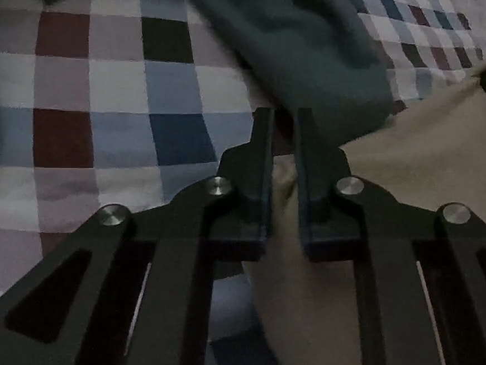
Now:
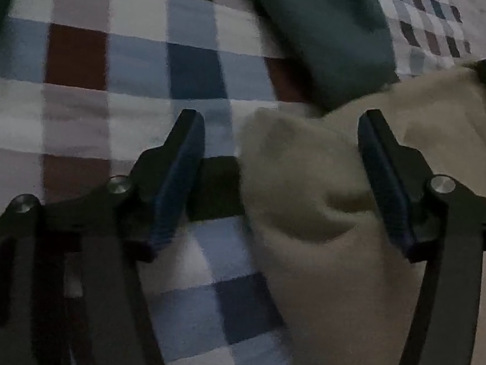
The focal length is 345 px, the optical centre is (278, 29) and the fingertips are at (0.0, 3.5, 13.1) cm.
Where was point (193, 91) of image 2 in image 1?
[180, 158]
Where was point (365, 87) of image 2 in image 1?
[364, 124]
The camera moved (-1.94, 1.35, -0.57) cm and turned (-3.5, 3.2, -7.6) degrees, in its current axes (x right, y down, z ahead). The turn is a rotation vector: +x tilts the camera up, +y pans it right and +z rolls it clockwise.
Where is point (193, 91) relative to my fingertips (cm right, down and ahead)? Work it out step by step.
Match in image 1: (180, 158)
Lens distortion: too large to triangulate
Depth by eye ≈ 13.6 cm
Right of the camera ≈ -3.5 cm
Down from the camera ≈ 2.5 cm
From the fingertips = (right, down, depth) - fingertips = (-3.5, 2.5, 13.6) - (0.0, 3.5, 13.1) = (-3.5, -1.0, 0.5) cm
Would the fingertips close on that exact spot? maybe
